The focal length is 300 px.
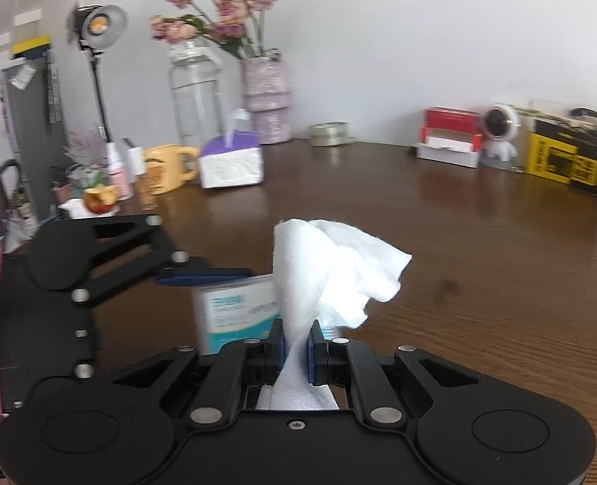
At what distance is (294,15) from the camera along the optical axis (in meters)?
0.65

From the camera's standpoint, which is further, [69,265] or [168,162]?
[168,162]

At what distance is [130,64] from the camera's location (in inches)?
42.54

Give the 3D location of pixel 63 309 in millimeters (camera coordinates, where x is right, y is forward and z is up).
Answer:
(-117, 118, -32)

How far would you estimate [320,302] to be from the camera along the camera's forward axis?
130mm

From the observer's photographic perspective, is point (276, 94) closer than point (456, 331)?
No

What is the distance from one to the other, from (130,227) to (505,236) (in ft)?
1.19

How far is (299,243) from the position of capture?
0.449 feet

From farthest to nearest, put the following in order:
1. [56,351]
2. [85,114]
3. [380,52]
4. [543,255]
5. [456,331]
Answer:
1. [85,114]
2. [380,52]
3. [543,255]
4. [456,331]
5. [56,351]

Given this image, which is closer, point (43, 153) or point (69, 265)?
point (69, 265)

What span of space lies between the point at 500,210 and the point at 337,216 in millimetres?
228

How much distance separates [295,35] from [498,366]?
829 mm

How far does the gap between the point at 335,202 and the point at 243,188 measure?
168mm

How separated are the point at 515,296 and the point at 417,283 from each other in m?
0.09

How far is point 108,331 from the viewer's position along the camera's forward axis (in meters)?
0.23

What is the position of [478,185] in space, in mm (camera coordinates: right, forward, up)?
(293, 432, 95)

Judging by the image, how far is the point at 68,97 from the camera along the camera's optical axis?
1672mm

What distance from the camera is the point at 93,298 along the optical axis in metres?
0.13

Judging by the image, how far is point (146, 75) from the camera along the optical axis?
3.468 feet

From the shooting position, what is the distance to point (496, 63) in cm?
46.1

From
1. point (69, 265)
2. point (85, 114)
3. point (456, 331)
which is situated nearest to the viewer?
point (69, 265)

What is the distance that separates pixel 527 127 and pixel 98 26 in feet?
4.49

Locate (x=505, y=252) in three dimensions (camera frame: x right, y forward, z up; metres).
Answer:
(0.216, 0.268, -0.008)
